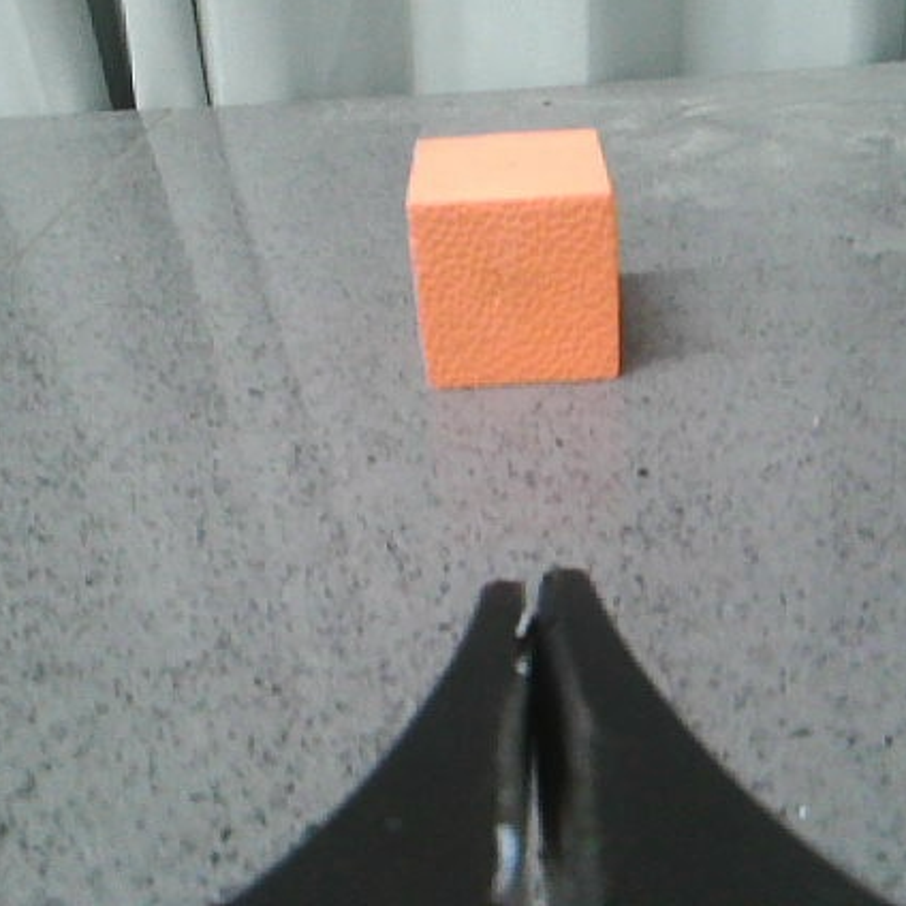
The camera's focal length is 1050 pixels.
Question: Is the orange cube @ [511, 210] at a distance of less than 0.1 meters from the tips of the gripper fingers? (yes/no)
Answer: No

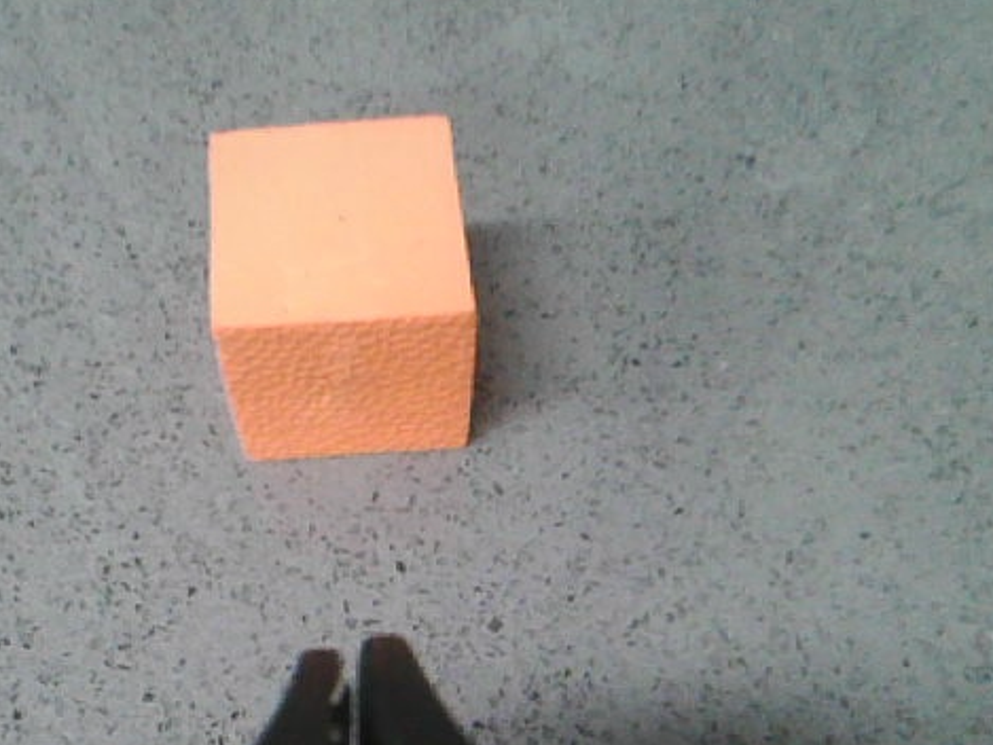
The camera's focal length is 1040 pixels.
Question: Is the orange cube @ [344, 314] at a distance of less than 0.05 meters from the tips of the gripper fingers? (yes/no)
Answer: No

